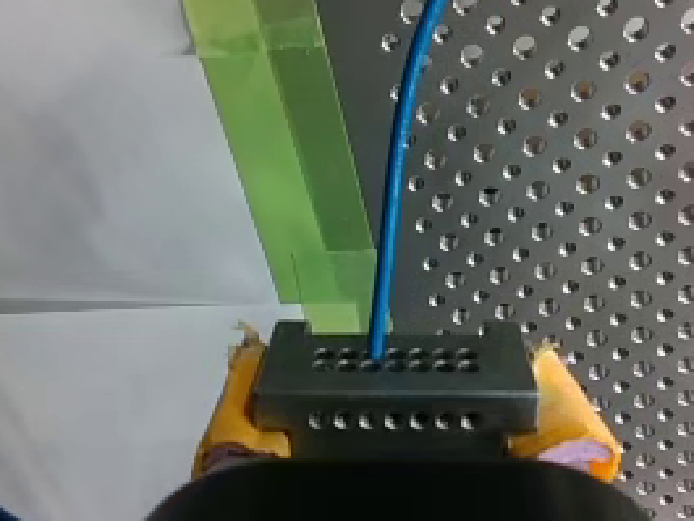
**Depth reading at the spot at pixel x=483, y=307? Use a full sentence.**
The picture puts the spot at pixel x=483, y=307 at a depth of 36.1 centimeters.

**Tell me the distance from the camera to the spot at pixel x=339, y=92. Use a full sentence.**
The spot at pixel x=339, y=92 lies at roughly 31.6 centimeters from the camera.

**How far off is the spot at pixel x=286, y=79 from the spot at pixel x=546, y=200? Use a full sentence.**
distance from the spot at pixel x=546, y=200 to the spot at pixel x=286, y=79 is roughly 11.8 centimeters

**How far does the spot at pixel x=367, y=195 sit from the spot at pixel x=483, y=307? Use a full sentence.**
The Euclidean distance from the spot at pixel x=483, y=307 to the spot at pixel x=367, y=195 measures 7.7 centimeters.

**Depth reading at the spot at pixel x=286, y=79? Use a full sentence.**
From the lens, the spot at pixel x=286, y=79 is about 31.6 centimeters away.

**Camera-to-spot at pixel x=367, y=195 range? Use a full sentence.**
By my estimate, the spot at pixel x=367, y=195 is 33.8 centimeters from the camera.

